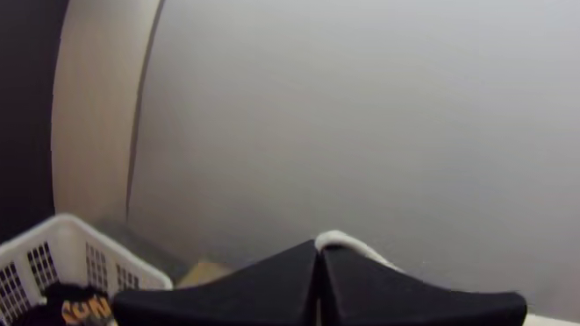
(1) Are the camera and the spot at pixel (249,149) more than 460 mm apart?
Solution: Yes
(2) Find the distance between the spot at pixel (473,241) and the camera. (Unit: millimetres) Reply in plain English.
Solution: The scene depth at the spot at pixel (473,241) is 652 mm.
(3) How far is the spot at pixel (201,260) located from the spot at pixel (94,7)? (Unit: millimetres) Reply in plain English.
Solution: The spot at pixel (201,260) and the spot at pixel (94,7) sit about 991 mm from each other.
(4) Looking at this photo, would you say the spot at pixel (539,138) is nearer to the camera than the spot at pixel (201,260)?
Solution: Yes
(5) depth from camera for the spot at pixel (242,159)
(Unit: millimetres) Reply in plain English.
Solution: The spot at pixel (242,159) has a depth from the camera of 782 mm.
(6) Straight-line distance, the spot at pixel (267,140) to the spot at pixel (473,241)? (Unit: millimetres) Reply in plain English.
Solution: The direct distance between the spot at pixel (267,140) and the spot at pixel (473,241) works out to 590 mm.
(7) What is the distance between the camera and the spot at pixel (94,7)? (Unit: millimetres) Reply in plain English.
Solution: The spot at pixel (94,7) lies at roughly 839 mm from the camera.
